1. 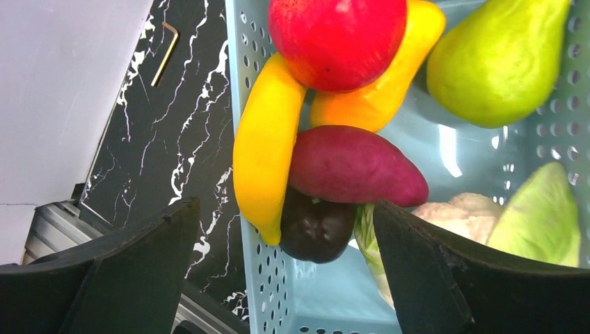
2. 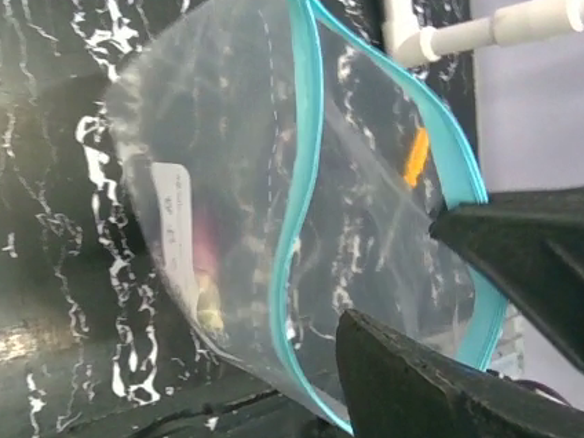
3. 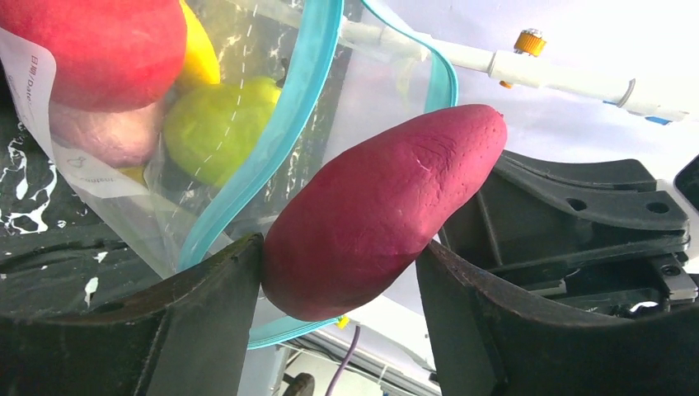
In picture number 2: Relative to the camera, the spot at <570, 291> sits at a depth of 23 cm.
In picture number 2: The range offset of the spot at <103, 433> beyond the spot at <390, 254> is 17 cm.
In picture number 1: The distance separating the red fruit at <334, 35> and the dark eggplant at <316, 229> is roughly 13 cm.
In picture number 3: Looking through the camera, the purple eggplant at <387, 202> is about 12 cm away.
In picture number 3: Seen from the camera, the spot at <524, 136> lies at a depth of 63 cm.
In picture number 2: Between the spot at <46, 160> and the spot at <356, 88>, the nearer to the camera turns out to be the spot at <356, 88>.
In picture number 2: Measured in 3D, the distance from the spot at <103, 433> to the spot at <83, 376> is 5 cm.
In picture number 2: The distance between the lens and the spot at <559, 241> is 22 cm.
